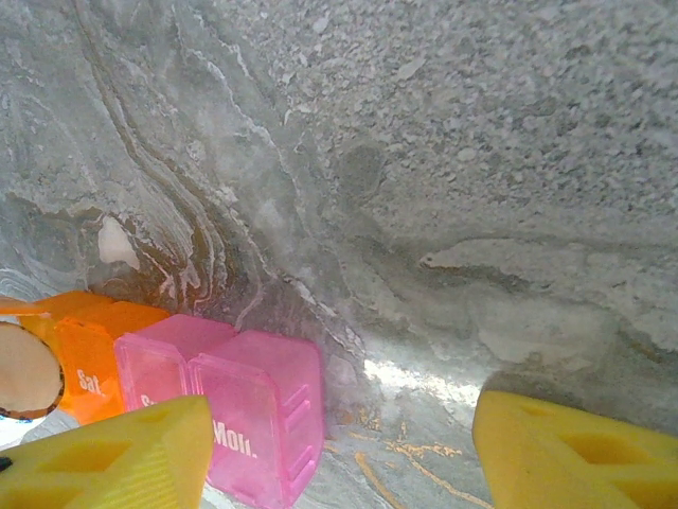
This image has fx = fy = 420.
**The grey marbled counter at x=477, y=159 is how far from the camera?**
Around 81 millimetres

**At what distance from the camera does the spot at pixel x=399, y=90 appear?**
Around 84 millimetres

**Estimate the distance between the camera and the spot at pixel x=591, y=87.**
Around 69 millimetres

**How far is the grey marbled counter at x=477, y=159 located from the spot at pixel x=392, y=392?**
Around 60 millimetres

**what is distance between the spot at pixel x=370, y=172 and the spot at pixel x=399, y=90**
Around 18 millimetres

